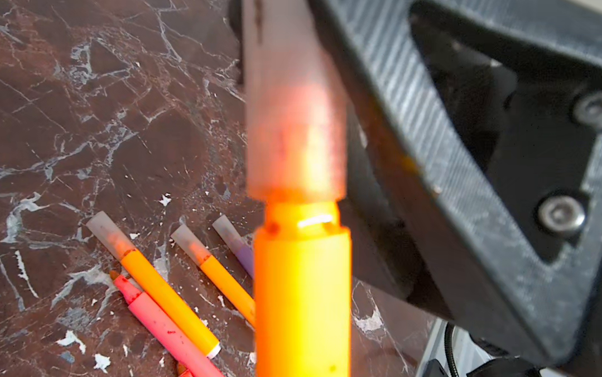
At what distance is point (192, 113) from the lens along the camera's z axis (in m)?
0.45

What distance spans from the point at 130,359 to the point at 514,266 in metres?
0.26

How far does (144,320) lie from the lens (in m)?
0.27

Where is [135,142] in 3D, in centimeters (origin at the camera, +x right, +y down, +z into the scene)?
(-15.6, -4.0, 36.0)

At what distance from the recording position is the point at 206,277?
1.095ft

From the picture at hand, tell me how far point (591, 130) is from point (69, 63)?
1.322 feet

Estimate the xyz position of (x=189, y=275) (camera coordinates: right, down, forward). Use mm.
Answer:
(-96, 71, 322)

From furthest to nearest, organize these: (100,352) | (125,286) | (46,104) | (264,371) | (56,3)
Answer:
1. (56,3)
2. (46,104)
3. (125,286)
4. (100,352)
5. (264,371)

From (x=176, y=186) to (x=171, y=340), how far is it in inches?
5.73

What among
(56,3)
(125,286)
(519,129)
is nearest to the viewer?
(519,129)

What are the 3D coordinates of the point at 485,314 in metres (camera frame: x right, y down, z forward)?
(0.036, 0.023, 0.071)

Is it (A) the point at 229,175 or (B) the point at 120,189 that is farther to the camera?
(A) the point at 229,175

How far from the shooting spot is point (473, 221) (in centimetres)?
6.0

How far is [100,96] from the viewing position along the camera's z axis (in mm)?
359

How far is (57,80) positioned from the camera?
1.099ft

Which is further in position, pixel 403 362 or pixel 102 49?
pixel 403 362

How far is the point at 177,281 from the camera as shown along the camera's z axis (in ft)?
1.02

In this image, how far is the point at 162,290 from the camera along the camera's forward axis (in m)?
0.28

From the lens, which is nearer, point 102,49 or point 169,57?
point 102,49

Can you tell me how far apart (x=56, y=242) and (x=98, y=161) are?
0.269ft

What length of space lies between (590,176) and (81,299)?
0.920 feet

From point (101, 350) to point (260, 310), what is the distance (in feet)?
0.80

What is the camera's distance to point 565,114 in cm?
7.7
